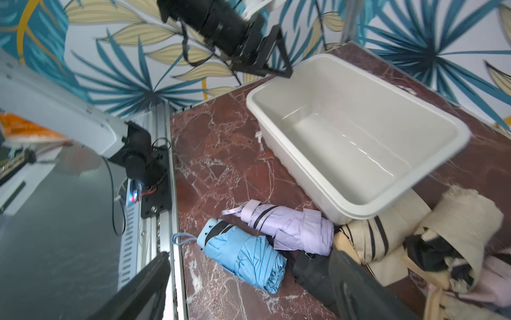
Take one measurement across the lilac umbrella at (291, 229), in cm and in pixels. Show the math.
Actual span ≈ 15.8 cm
Edges: (242, 221), (333, 236)
Span in the image = √((333 - 242)² + (236 - 221)²) = 92 px
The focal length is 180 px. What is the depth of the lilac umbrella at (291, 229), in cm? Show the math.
Depth = focal length · actual span / span in the image = 180 · 15.8 / 92 = 30.9 cm
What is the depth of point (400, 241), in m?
0.287
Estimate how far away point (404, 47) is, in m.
0.532
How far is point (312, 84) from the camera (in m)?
0.428
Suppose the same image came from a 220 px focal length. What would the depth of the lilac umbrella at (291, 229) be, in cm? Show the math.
Depth = focal length · actual span / span in the image = 220 · 15.8 / 92 = 37.8 cm
